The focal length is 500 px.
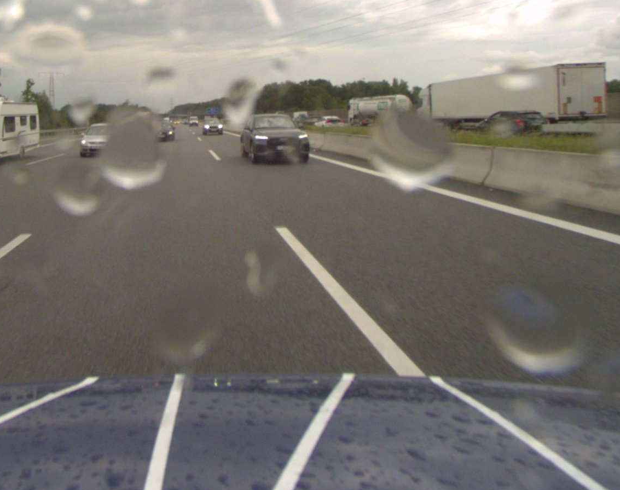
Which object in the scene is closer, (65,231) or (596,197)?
(65,231)

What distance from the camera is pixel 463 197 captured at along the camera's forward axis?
10845mm

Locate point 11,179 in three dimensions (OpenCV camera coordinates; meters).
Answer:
(-8.72, -1.68, 13.05)

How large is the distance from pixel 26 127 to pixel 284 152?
1114 cm

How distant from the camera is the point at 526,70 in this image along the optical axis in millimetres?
31474

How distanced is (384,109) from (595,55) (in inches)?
1397

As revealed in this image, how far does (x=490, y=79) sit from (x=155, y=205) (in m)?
30.9

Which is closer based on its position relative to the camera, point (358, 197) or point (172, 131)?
point (358, 197)

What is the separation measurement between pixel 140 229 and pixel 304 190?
488 centimetres

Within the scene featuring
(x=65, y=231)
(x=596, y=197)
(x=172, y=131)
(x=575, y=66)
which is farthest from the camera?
(x=172, y=131)

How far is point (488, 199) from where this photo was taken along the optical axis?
1063 centimetres

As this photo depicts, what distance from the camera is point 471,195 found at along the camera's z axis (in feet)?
36.7

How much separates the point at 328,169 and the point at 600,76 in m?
20.1

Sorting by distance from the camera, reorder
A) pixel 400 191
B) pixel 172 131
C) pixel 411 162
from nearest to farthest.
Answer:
pixel 400 191 → pixel 411 162 → pixel 172 131

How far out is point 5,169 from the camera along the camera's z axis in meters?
15.7

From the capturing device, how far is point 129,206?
9.23m

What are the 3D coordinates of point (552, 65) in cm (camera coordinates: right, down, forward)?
(1264, -985, 2959)

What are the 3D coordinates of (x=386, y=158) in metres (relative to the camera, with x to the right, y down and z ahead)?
(2.17, -2.68, 16.16)

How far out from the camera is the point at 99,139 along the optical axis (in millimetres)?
20079

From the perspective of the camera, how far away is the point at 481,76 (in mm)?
35577

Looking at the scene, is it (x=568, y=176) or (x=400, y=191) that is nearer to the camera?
(x=568, y=176)

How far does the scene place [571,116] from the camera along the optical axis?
2895cm

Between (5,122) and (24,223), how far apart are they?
11820 millimetres
